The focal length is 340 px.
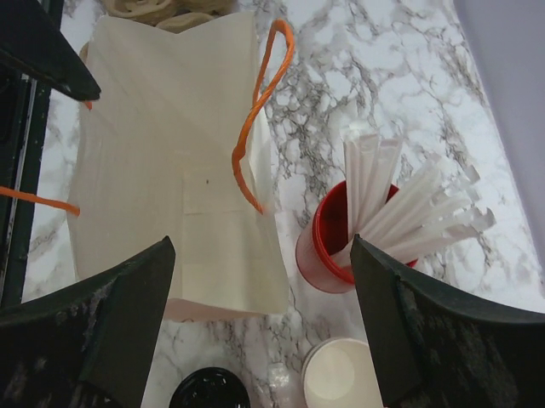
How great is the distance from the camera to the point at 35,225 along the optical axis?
0.447 meters

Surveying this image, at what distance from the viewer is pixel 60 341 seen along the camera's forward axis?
0.236ft

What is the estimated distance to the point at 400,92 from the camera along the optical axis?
555 millimetres

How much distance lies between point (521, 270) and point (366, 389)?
0.977 feet

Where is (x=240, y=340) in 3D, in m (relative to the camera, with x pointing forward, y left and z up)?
(0.420, 0.043, -0.170)

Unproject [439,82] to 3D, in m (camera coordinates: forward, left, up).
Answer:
(0.566, -0.282, 0.212)

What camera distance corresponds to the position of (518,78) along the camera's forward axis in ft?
1.676

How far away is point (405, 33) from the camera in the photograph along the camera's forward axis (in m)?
0.595

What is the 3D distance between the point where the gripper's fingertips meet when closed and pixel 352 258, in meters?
0.043

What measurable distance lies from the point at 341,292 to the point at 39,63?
15.34 inches

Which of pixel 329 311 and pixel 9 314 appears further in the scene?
pixel 329 311

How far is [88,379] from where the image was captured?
0.270ft

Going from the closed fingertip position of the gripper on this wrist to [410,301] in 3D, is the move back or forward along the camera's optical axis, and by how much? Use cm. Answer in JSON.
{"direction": "back", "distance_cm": 6.1}

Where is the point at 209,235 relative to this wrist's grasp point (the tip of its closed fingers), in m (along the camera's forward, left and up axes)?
(0.310, 0.083, -0.021)

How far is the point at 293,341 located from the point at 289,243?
127mm

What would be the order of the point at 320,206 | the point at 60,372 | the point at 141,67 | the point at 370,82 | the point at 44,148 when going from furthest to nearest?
the point at 370,82 > the point at 44,148 > the point at 320,206 > the point at 141,67 > the point at 60,372

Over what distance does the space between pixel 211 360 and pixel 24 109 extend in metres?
0.461

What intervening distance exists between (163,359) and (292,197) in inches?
10.58

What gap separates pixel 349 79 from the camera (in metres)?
0.555

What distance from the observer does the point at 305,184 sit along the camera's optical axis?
49.2cm

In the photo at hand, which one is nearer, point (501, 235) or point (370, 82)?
point (501, 235)

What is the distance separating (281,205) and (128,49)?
284mm

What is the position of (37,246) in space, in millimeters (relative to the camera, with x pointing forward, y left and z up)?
(439, 315, -54)

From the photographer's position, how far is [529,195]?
501mm

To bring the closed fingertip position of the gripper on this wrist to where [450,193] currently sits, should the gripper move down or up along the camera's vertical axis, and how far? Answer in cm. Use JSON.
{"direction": "up", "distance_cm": 2.9}

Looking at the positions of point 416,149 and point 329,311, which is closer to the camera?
point 329,311

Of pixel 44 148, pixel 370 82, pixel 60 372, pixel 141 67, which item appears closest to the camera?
pixel 60 372
